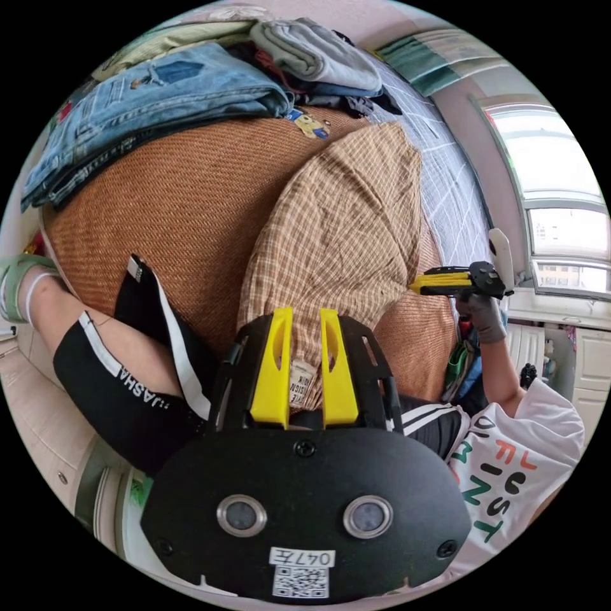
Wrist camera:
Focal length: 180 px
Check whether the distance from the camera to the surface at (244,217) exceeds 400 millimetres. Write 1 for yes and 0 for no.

0

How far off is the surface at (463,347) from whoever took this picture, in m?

0.607 metres.

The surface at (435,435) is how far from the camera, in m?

0.229 metres.

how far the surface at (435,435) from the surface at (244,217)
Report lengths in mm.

472 millimetres.

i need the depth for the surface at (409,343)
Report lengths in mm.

422 millimetres.

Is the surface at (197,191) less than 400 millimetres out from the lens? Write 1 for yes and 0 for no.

1

